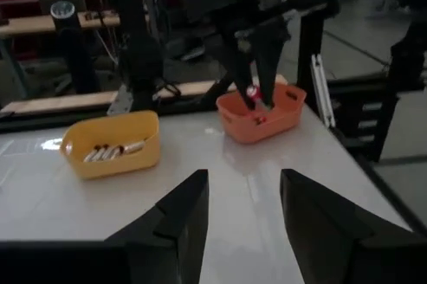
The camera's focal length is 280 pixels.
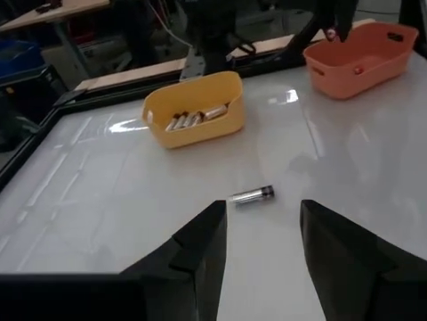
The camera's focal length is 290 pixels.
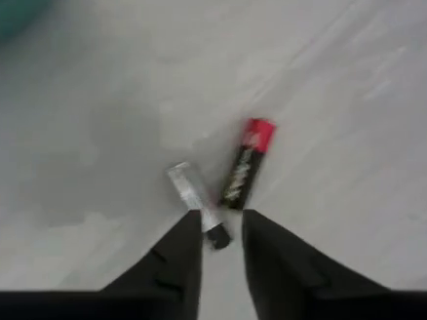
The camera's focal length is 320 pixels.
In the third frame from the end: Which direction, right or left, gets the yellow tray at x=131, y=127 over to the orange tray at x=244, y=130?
Right.
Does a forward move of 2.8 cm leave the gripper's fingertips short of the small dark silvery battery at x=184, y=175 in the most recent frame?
Yes.
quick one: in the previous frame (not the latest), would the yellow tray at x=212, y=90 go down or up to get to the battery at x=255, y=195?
Down.
